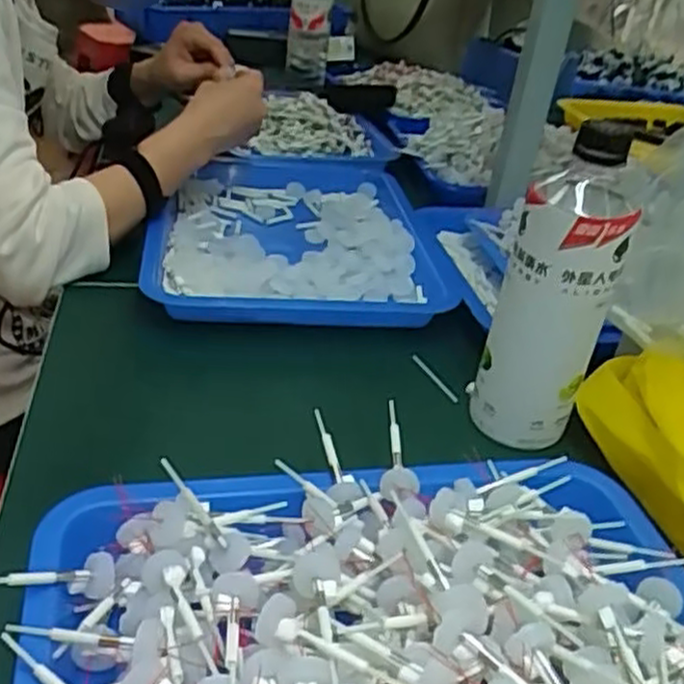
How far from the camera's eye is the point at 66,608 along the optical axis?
1.162 feet

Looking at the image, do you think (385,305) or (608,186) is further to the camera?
(385,305)

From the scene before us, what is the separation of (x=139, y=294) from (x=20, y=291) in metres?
0.094

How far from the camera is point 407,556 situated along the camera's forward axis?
1.207 ft

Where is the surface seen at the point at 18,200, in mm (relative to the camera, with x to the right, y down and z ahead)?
(-250, -109, 577)

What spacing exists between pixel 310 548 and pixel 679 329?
299 mm

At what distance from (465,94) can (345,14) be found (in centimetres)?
48.9

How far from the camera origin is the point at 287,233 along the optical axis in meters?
0.767

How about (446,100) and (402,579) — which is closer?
(402,579)

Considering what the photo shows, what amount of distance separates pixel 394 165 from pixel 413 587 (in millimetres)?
663

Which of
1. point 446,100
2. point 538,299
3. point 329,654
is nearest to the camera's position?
point 329,654

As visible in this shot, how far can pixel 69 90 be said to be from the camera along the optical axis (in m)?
0.940

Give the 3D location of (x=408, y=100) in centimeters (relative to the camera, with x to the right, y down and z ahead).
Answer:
(9.9, -35.8, 112.2)

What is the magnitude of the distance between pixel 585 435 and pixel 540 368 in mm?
75

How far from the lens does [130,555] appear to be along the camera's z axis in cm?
37.9

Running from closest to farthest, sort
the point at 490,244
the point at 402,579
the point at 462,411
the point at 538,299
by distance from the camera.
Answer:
the point at 402,579 < the point at 538,299 < the point at 462,411 < the point at 490,244

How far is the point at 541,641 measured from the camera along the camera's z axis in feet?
1.050

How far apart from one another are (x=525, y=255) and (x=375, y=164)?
0.497 meters

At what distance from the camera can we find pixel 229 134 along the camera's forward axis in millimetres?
711

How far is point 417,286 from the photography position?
0.678 m

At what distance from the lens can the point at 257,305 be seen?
23.11 inches

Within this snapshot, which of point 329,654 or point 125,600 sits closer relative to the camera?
point 329,654

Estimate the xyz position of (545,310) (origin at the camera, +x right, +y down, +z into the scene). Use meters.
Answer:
(0.125, -0.019, 0.473)
